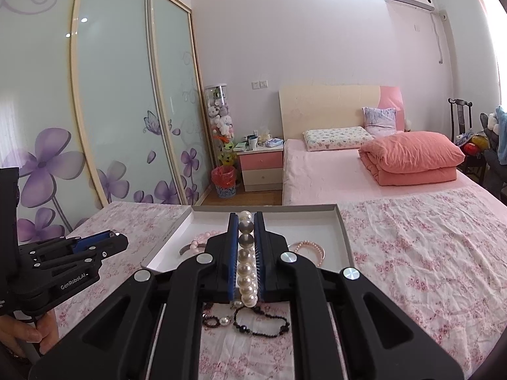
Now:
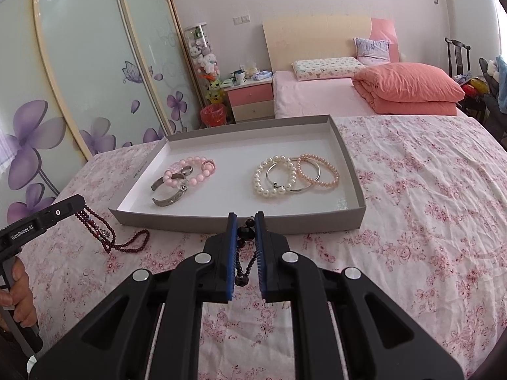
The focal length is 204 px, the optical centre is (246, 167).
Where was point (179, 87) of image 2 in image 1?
[194, 144]
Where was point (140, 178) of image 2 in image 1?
[168, 241]
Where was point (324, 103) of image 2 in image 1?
[331, 176]
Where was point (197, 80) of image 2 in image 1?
[212, 140]
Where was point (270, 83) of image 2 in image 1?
[281, 151]
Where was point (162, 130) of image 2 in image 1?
[173, 185]
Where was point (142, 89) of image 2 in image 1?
[159, 142]
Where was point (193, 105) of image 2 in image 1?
[205, 163]
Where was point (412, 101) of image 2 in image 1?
[414, 172]
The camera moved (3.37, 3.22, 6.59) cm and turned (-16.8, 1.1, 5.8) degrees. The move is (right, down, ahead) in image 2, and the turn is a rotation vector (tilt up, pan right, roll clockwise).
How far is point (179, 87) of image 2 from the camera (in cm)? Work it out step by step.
Same point in image 1: (194, 144)
Lens distortion: too large to triangulate
Depth ≈ 182.3 cm
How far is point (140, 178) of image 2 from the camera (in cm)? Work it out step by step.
Same point in image 1: (168, 241)
Lens distortion: too large to triangulate
Depth ≈ 31.9 cm
